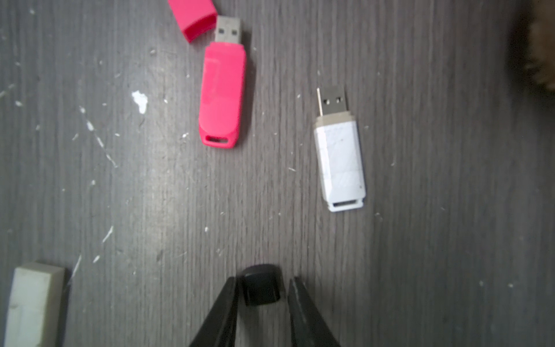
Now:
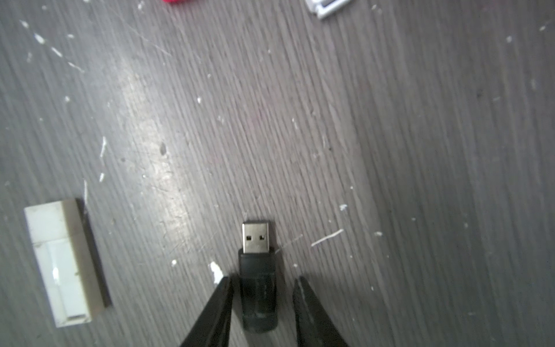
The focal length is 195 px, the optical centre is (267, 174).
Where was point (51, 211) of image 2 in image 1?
[38, 280]
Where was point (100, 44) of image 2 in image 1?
[139, 150]
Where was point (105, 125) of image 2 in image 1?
[117, 217]
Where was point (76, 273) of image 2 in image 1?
[38, 344]
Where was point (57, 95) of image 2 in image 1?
[86, 176]
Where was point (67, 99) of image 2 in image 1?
[92, 182]
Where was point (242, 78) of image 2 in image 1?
[248, 224]
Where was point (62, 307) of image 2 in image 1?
out of view
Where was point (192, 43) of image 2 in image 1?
[216, 180]
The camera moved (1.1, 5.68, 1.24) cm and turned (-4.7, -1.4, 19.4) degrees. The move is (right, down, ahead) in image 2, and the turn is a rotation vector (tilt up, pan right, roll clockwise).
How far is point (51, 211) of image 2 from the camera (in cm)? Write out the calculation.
In image 1: (38, 280)
Lens distortion: small, but non-square pixels can throw off triangulation
Estimated depth ~ 8.7 cm
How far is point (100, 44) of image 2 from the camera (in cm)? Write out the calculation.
In image 1: (139, 150)
Lens distortion: small, but non-square pixels can throw off triangulation
Estimated depth ~ 8.7 cm
